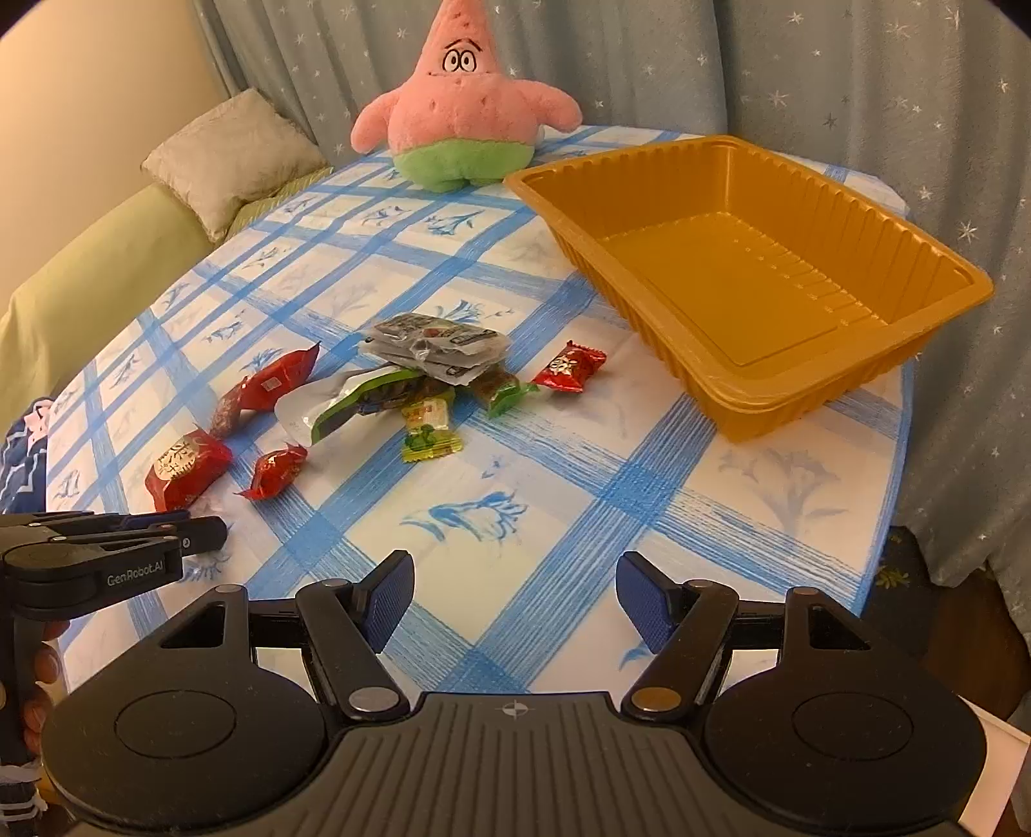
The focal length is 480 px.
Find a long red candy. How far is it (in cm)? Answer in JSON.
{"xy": [574, 364], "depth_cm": 24.3}
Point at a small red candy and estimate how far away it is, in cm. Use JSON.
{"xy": [277, 469], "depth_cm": 24.1}
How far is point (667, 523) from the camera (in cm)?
19.6
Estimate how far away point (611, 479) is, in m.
0.216
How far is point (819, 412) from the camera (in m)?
0.213
